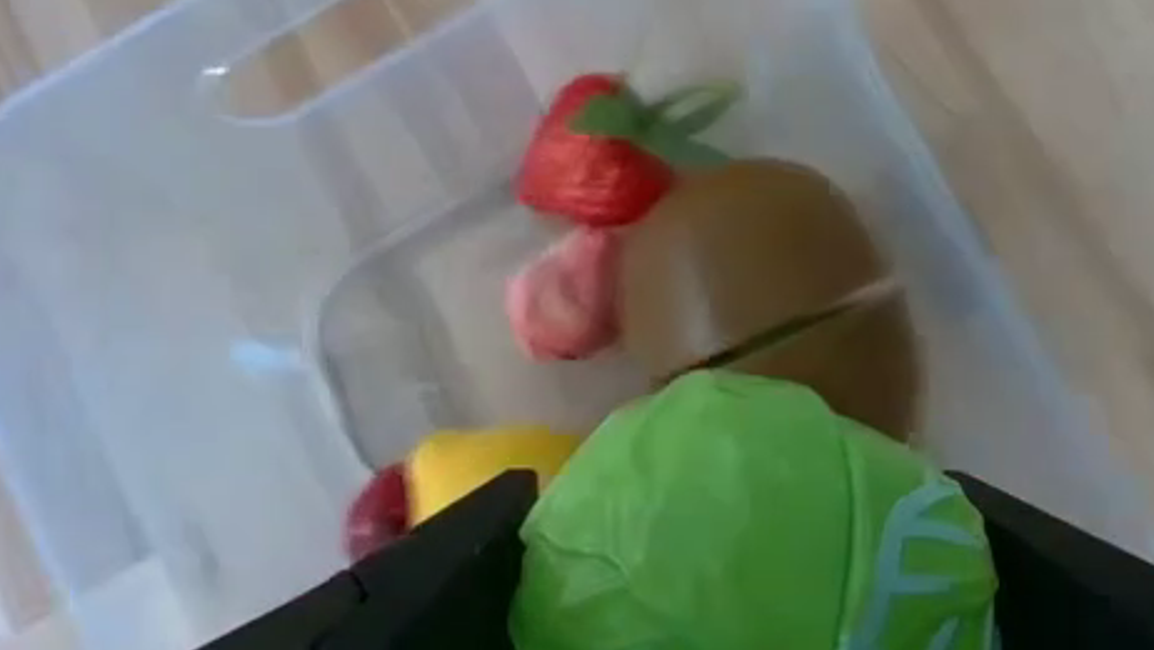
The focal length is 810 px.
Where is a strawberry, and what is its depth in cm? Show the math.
Location: (610, 143)
Edge pixels: (618, 226), (631, 89)
Span in the image = √((631 - 618)² + (226 - 89)²) = 138 px
Real span ≈ 2.8 cm
Distance = focal length × real span / span in the image = 810 × 2.8 / 138 = 16.4 cm
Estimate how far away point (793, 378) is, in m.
0.13
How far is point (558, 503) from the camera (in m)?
0.08
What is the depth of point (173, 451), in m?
0.19
